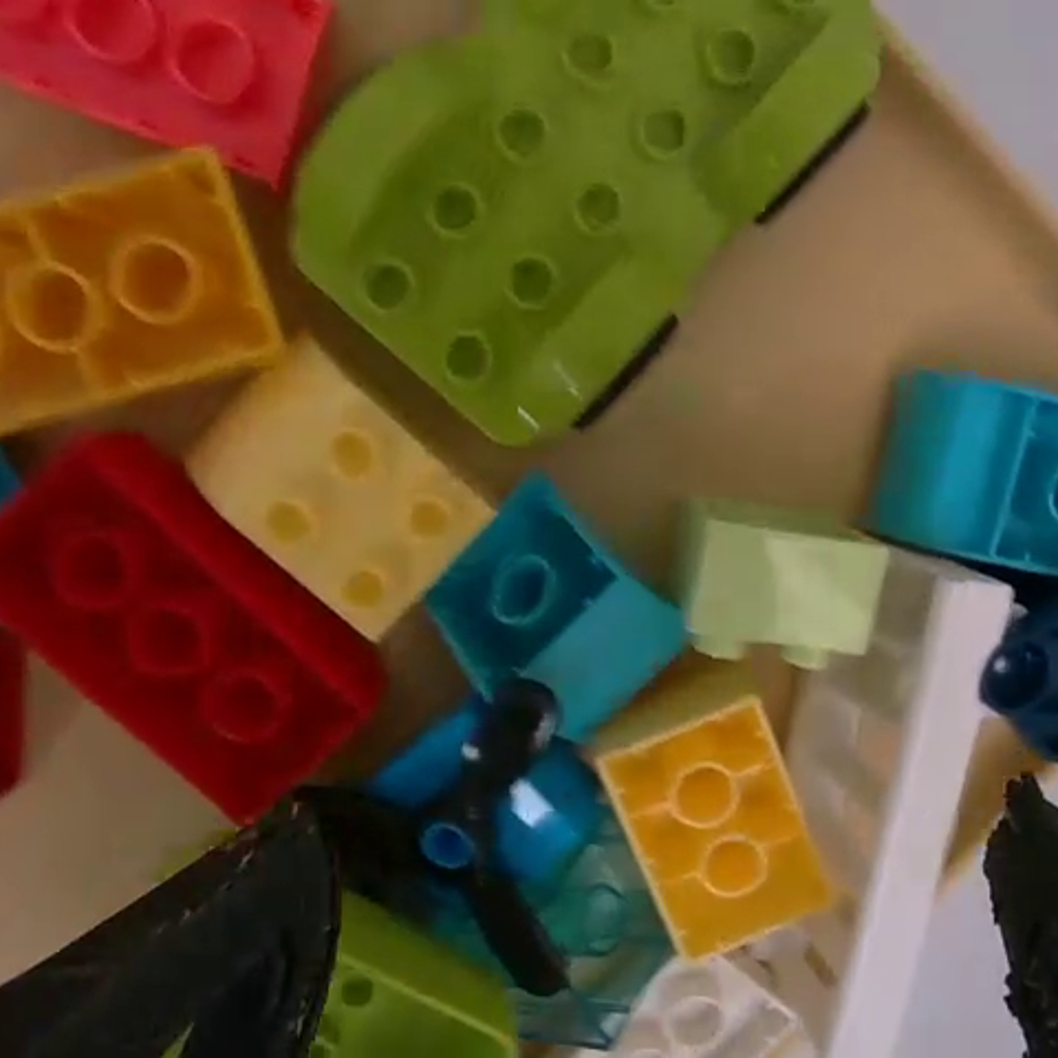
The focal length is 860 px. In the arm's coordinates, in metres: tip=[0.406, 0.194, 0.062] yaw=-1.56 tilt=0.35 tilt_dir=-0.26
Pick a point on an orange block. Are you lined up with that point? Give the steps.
Orange block: pixel (87, 305)
Where the gripper would land: (612, 690)
Offset right in the image ~ -0.085 m
Offset up in the image ~ 0.067 m
Image right, in the arm's axes = (cos(yaw), sin(yaw)) = (cos(-1.56), sin(-1.56)) = (0.011, -1.000)
Image up, in the arm's axes = (-sin(yaw), cos(yaw)) = (1.000, 0.011)
Move = offset right * image right + offset up * image up = -0.085 * (0.011, -1.000) + 0.067 * (1.000, 0.011) = (0.066, 0.086) m
Target = tip + move = (0.406, 0.194) + (0.066, 0.086) = (0.472, 0.280) m
Distance to move = sqrt(0.066**2 + 0.086**2) = 0.108 m
Lined up (within 0.02 m)? 0.108 >= 0.02, so no
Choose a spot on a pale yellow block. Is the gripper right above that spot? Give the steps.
Pale yellow block: pixel (340, 488)
Where the gripper would land: (612, 690)
Offset right in the image ~ -0.047 m
Offset up in the image ~ 0.038 m
Image right, in the arm's axes = (cos(yaw), sin(yaw)) = (cos(-1.56), sin(-1.56)) = (0.011, -1.000)
Image up, in the arm's axes = (-sin(yaw), cos(yaw)) = (1.000, 0.011)
Move = offset right * image right + offset up * image up = -0.047 * (0.011, -1.000) + 0.038 * (1.000, 0.011) = (0.037, 0.047) m
Target = tip + move = (0.406, 0.194) + (0.037, 0.047) = (0.443, 0.241) m
Distance to move = sqrt(0.037**2 + 0.047**2) = 0.060 m
Lined up (within 0.02 m)? 0.060 >= 0.02, so no
